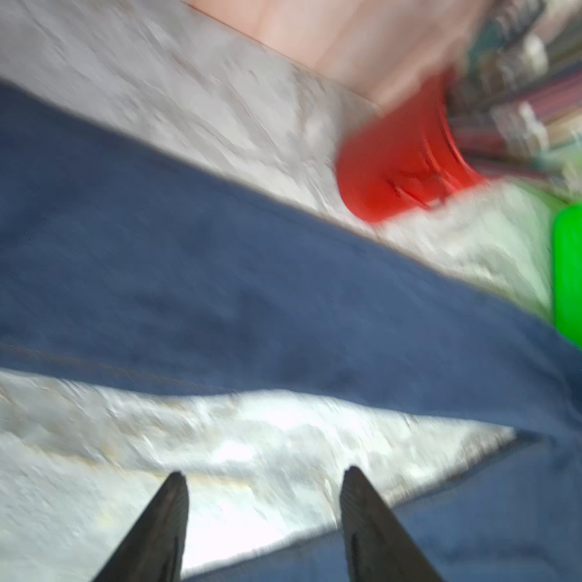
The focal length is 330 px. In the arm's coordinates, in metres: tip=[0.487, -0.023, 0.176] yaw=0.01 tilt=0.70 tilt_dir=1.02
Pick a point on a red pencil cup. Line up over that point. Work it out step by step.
Red pencil cup: pixel (401, 168)
Going straight down, the gripper lands at: (170, 397)
Offset right in the picture ≈ 0.156 m
Offset up in the picture ≈ 0.161 m
Picture right, in the arm's axes = (cos(yaw), sin(yaw)) = (cos(0.01), sin(0.01)) = (1.000, 0.010)
Picture up, in the arm's axes = (-sin(yaw), cos(yaw)) = (-0.010, 1.000)
Move = offset right · picture right + offset up · picture up = 0.156 · (1.000, 0.010) + 0.161 · (-0.010, 1.000) = (0.154, 0.163) m
Goal = tip + move = (0.487, -0.023) + (0.154, 0.163) = (0.641, 0.140) m
Length of the move = √(0.154² + 0.163²) = 0.224 m
Lined up to begin with (within 0.02 m)? 0.224 ≥ 0.02, so no
